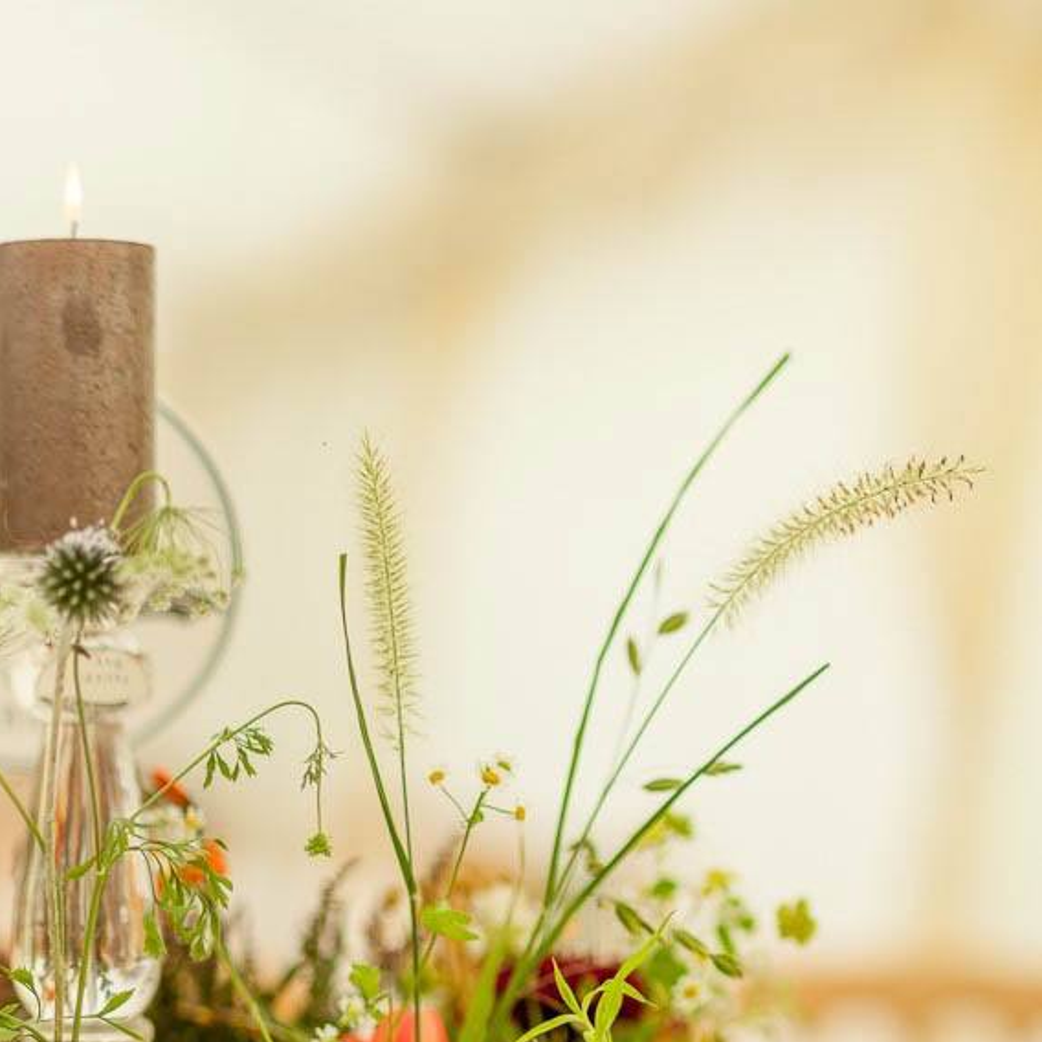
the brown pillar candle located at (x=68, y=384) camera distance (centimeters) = 149.1
